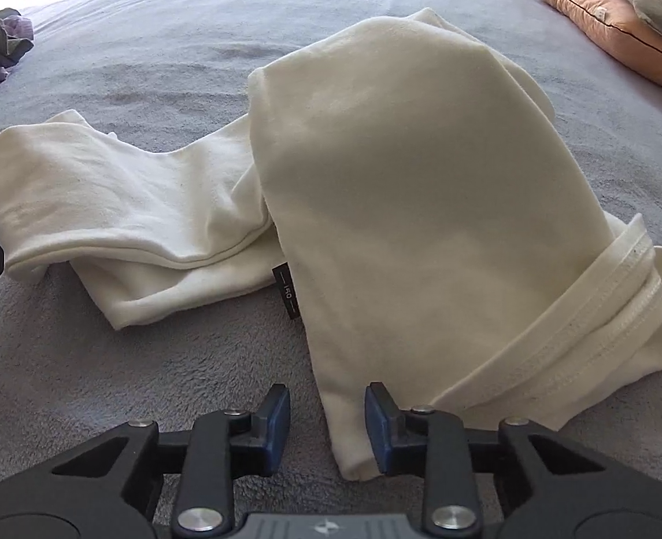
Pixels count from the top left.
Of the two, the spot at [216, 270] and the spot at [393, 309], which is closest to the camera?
It's the spot at [393, 309].

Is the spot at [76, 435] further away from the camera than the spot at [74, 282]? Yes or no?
no

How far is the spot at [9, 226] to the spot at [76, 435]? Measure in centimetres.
I get 10.3 centimetres.

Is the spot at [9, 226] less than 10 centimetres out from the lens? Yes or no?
no

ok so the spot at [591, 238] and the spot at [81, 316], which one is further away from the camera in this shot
Farther: the spot at [81, 316]

